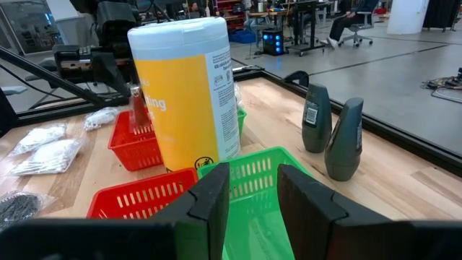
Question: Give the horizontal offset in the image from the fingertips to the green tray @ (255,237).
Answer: right: 15 mm

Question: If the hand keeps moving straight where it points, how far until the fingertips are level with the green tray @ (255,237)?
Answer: 98 mm

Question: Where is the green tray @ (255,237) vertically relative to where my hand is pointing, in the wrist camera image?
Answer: down: 140 mm

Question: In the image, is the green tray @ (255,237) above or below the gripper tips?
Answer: below

